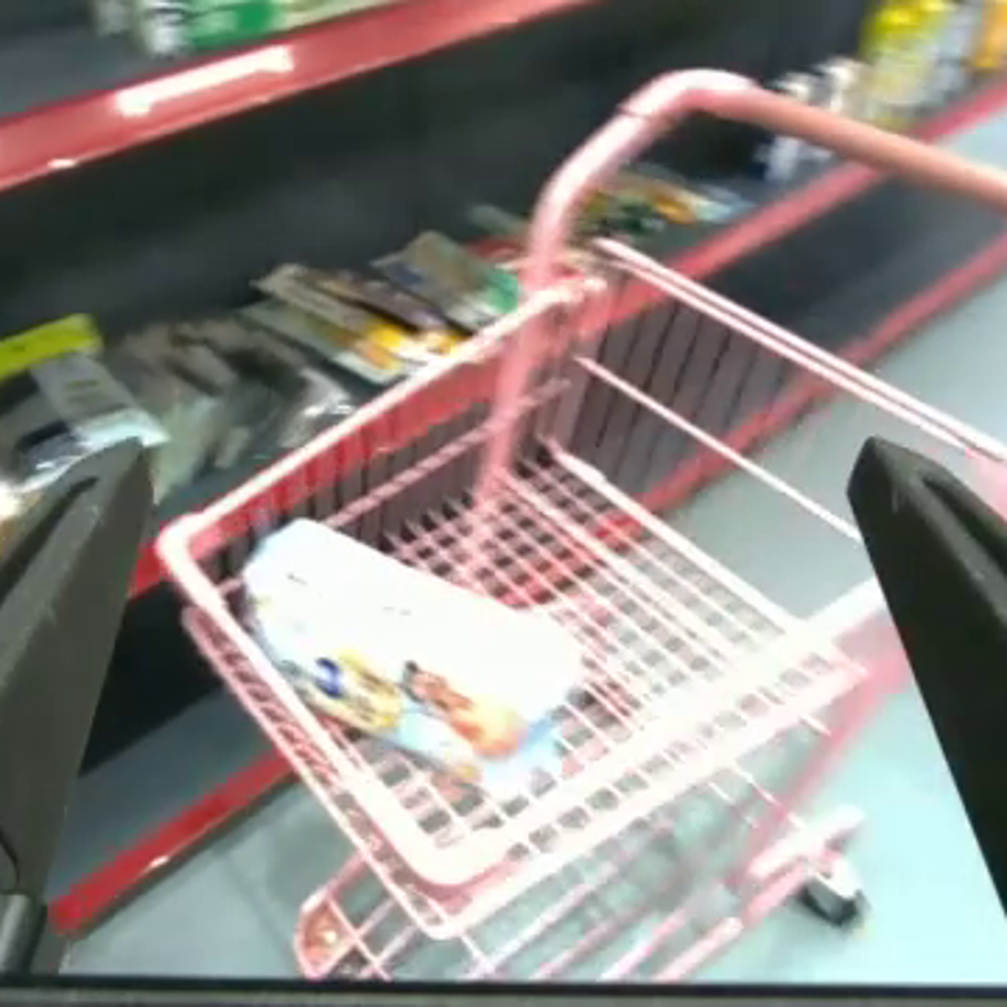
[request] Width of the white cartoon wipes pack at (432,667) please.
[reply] 4.3in
